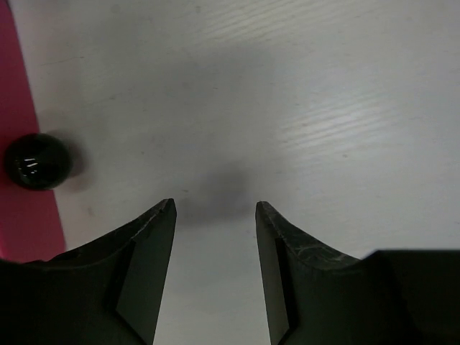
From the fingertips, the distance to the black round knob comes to 0.091 metres.
